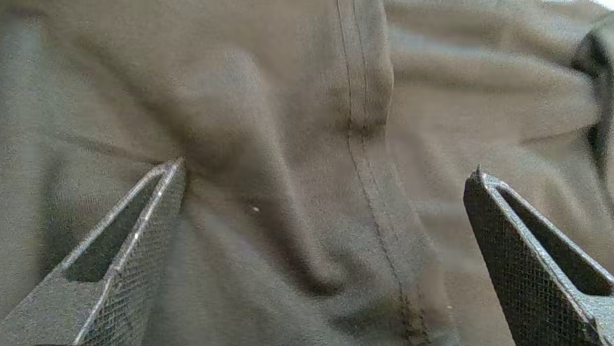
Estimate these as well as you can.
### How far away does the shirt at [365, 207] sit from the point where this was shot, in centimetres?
13.1 centimetres

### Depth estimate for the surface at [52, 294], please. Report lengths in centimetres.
6.8 centimetres

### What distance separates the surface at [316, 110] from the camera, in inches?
5.3 inches

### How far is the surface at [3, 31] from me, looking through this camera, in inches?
4.4 inches

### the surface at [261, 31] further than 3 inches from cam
yes

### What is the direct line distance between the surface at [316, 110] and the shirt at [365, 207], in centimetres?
3.9 centimetres

